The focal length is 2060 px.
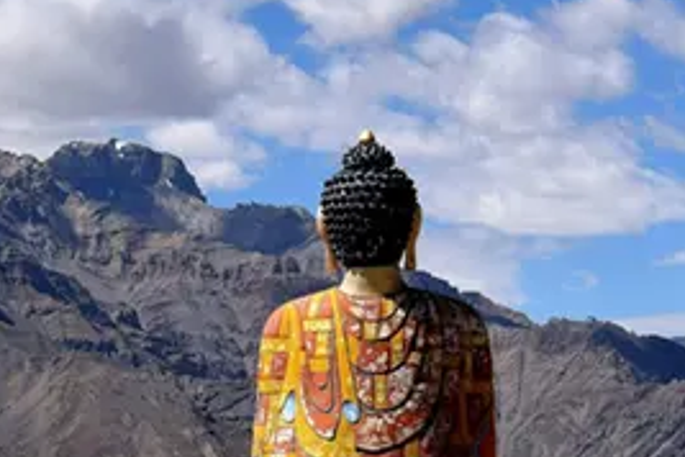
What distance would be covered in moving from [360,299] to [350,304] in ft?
0.30

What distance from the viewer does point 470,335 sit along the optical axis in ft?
54.3

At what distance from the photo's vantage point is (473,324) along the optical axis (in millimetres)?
16664

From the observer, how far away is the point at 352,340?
1635 centimetres

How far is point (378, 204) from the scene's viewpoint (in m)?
16.7

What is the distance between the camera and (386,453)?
1592 centimetres

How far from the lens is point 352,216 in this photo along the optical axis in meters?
16.7

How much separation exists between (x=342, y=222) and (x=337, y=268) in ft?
1.67

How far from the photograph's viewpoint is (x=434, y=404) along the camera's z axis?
16.1 metres

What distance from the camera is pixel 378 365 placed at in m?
16.2

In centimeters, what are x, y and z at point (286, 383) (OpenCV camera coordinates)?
(-45, 124, 1643)

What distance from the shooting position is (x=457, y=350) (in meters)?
16.4

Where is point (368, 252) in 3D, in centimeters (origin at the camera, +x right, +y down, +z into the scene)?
(21, 20, 1670)

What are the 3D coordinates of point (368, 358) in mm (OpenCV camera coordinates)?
(204, 1024, 16268)
